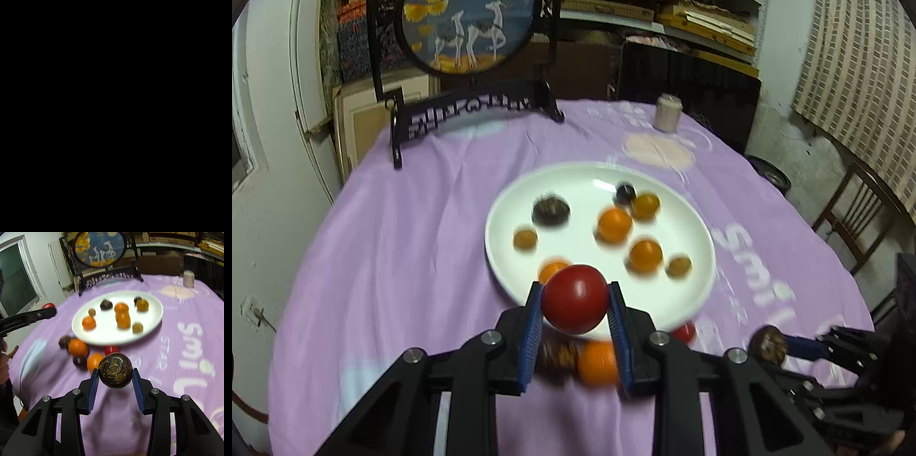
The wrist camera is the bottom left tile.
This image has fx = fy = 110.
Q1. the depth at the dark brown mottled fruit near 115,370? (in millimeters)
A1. 107mm

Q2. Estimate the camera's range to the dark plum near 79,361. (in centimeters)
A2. 19.3cm

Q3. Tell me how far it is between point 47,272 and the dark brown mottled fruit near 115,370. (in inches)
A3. 61.5in

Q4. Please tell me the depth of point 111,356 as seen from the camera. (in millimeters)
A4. 118mm

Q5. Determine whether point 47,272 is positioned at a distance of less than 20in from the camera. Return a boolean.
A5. false

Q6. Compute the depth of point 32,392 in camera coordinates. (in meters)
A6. 0.184m

